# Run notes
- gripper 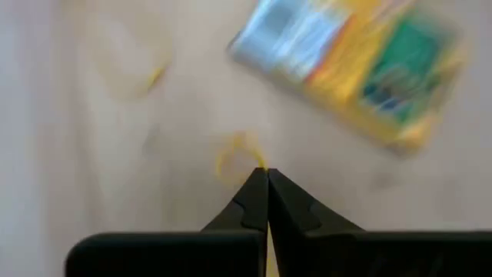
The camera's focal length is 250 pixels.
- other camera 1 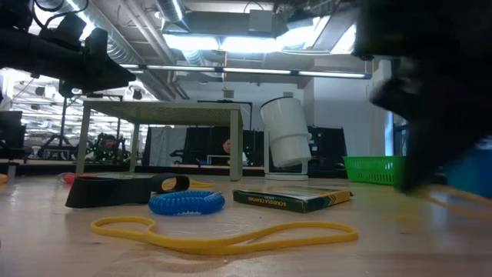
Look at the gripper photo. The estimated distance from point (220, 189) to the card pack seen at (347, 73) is 8.8 cm.
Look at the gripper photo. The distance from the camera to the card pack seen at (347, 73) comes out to 12.8 cm.
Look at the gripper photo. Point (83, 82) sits 12.6 cm from the camera.
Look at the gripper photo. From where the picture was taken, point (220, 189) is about 12.7 cm away.
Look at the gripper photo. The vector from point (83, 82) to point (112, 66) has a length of 1.6 cm.
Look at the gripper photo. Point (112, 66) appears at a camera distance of 12.8 cm.
